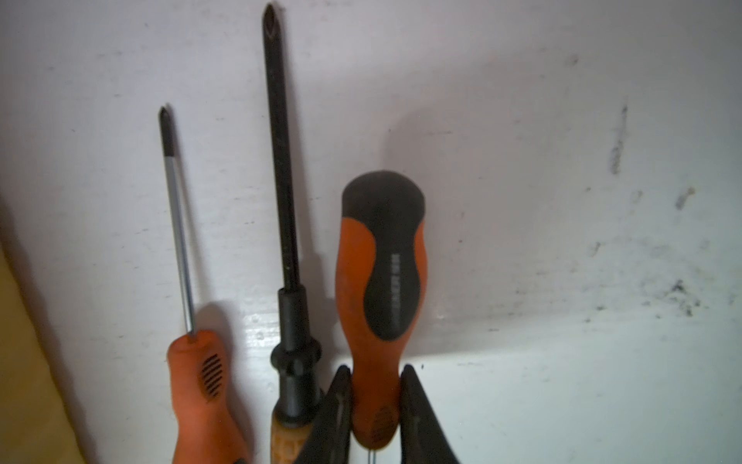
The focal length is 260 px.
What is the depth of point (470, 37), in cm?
8.0
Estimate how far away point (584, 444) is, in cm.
11.8
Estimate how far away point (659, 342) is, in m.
0.107
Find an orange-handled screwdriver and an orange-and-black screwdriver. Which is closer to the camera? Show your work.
Orange-handled screwdriver: at (382, 260), depth ~ 6.7 cm
Orange-and-black screwdriver: at (210, 437), depth ~ 9.3 cm
Compare the depths: 6.7 < 9.3
Closer: orange-handled screwdriver
